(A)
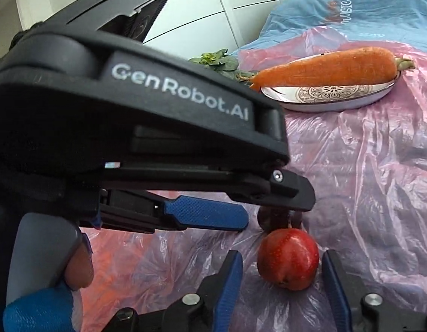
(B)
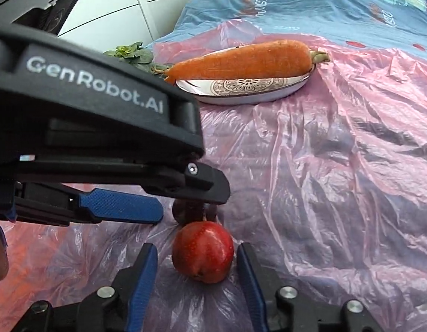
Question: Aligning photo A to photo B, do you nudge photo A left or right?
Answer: left

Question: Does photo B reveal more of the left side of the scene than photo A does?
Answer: no

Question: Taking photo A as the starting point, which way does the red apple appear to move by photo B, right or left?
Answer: left

